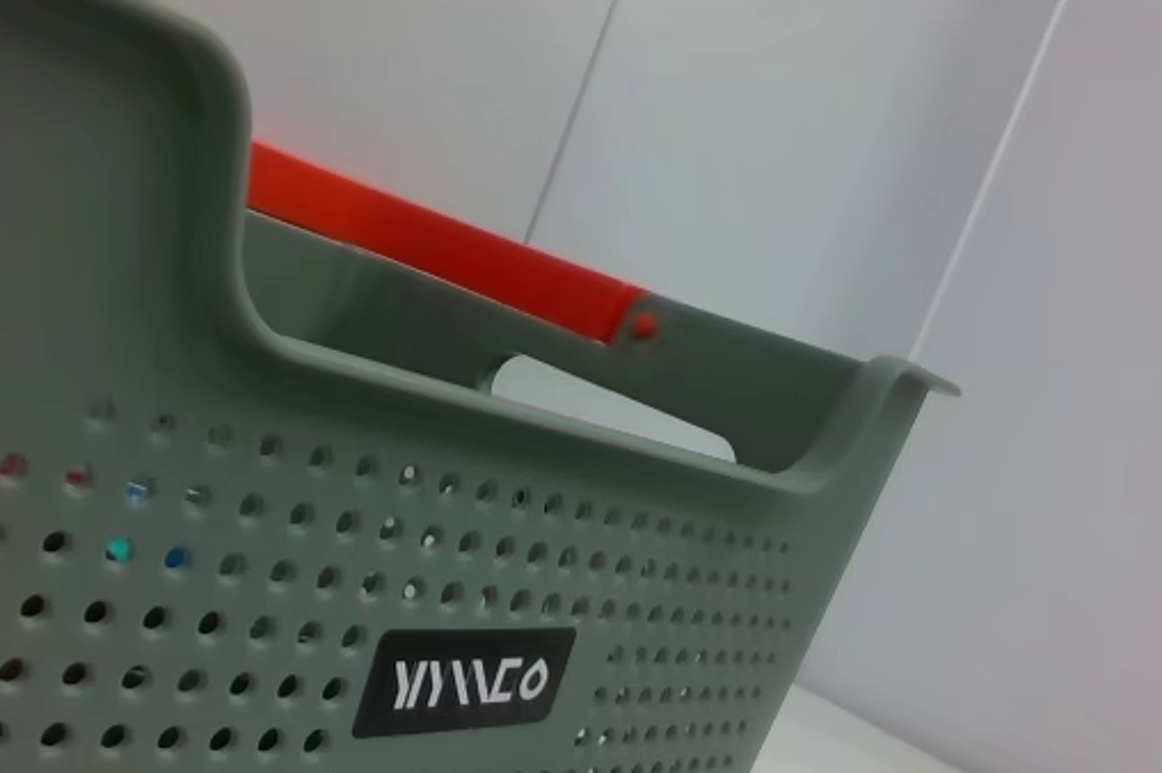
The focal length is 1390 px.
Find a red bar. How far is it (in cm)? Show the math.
Location: (440, 250)
Endpoints: (427, 272), (449, 217)
Apparent size = sqrt((449 - 427)^2 + (272 - 217)^2) = 59 px
True size ≈ 2.3 cm
Distance = focal length * true size / apparent size = 1390 * 2.3 / 59 = 54.2 cm
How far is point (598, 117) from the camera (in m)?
0.615
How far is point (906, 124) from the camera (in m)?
0.798
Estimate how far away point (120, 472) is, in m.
0.203
